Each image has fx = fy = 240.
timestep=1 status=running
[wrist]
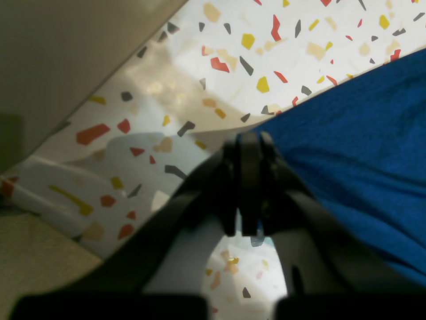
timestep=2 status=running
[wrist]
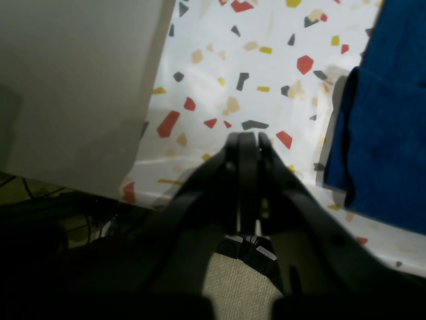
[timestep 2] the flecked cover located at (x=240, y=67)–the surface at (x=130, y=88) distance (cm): 8.8
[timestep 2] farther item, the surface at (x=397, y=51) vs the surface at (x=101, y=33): surface at (x=101, y=33)
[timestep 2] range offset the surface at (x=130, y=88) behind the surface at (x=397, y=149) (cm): 3.9
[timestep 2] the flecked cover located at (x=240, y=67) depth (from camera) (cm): 18.4
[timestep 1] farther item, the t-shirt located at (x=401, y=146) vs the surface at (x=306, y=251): t-shirt located at (x=401, y=146)
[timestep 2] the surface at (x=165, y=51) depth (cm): 17.8
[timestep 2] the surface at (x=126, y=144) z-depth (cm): 19.7
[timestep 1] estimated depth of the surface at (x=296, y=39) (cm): 20.4
